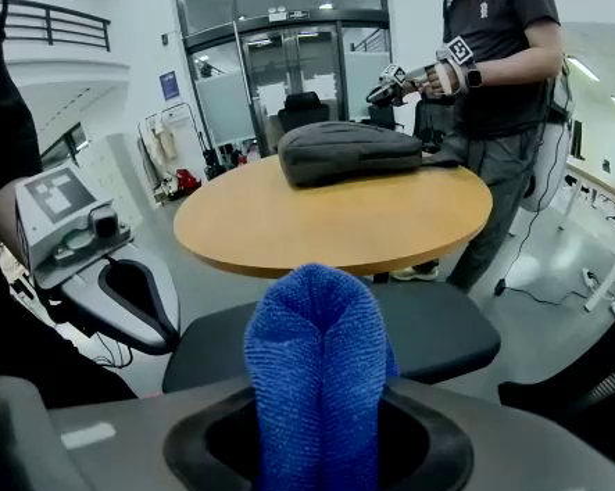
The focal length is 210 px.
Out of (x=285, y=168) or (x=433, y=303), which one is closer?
(x=433, y=303)

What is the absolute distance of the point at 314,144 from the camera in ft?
1.668

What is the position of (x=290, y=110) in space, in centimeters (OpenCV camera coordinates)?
(-18.1, -137.6, 196.6)

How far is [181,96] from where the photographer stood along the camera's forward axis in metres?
2.942

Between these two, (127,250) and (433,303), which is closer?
(433,303)

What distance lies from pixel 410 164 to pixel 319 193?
291 millimetres

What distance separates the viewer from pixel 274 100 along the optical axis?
3369 millimetres

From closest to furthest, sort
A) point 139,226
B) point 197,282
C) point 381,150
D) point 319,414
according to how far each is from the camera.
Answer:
1. point 319,414
2. point 381,150
3. point 197,282
4. point 139,226

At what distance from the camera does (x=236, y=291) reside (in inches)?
58.86

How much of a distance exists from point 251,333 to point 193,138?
13.812ft

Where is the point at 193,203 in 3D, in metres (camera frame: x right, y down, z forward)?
(-0.370, -0.142, 0.643)

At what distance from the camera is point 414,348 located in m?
0.115

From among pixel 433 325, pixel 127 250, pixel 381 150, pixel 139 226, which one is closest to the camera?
pixel 433 325

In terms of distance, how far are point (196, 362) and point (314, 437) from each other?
0.104m

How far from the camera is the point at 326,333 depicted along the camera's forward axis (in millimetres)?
83

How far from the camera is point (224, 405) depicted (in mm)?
59

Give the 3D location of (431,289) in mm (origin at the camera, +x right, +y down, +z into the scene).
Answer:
(105, 36, 158)

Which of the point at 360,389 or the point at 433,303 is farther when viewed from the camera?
the point at 433,303

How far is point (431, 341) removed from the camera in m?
0.116

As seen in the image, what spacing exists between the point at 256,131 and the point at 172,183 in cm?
178.8

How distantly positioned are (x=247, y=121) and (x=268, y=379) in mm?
4305

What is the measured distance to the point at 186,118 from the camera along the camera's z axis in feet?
10.167

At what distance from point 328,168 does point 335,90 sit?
379.9 cm
